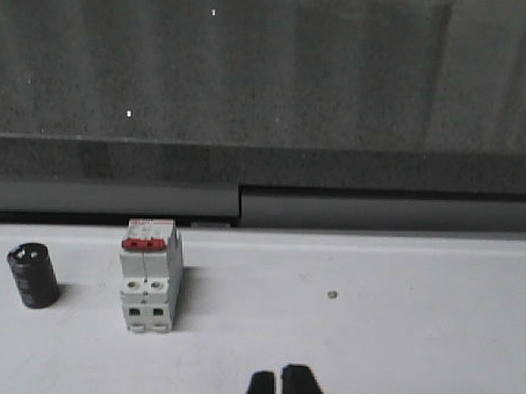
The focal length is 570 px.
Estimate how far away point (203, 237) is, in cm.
54.9
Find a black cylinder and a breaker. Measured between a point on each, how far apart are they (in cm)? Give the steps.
Black cylinder: pixel (29, 259), depth ≈ 44.3 cm
Breaker: pixel (152, 242), depth ≈ 42.1 cm
Gap in the image plane ≈ 10.0 cm
Depth gap = 44.3 - 42.1 = 2.2 cm
Total distance = sqrt(gap in the image plane^2 + depth gap^2) = sqrt(10.0^2 + 2.2^2) = 10.2 cm
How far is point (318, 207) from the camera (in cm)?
55.3
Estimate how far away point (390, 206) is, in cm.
55.1
